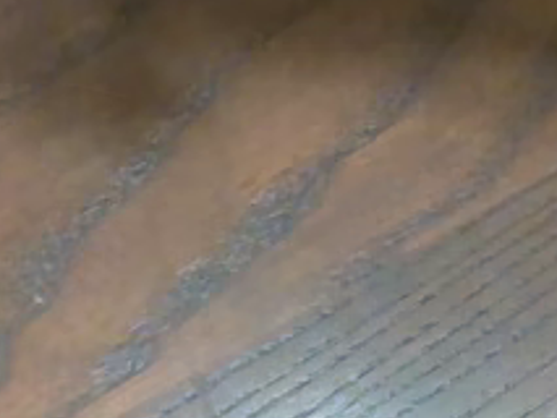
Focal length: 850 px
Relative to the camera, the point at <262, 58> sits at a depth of 16cm.
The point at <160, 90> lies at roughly 16cm from the camera.
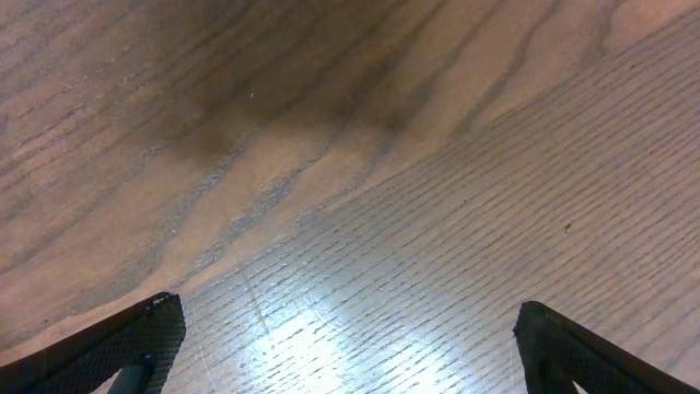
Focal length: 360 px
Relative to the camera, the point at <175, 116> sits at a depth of 15cm.
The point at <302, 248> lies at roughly 16cm from the camera.
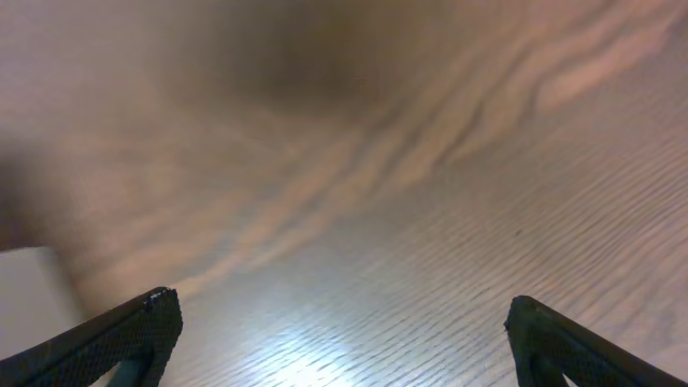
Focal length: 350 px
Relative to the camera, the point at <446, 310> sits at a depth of 23cm.
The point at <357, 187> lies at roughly 23cm from the camera.
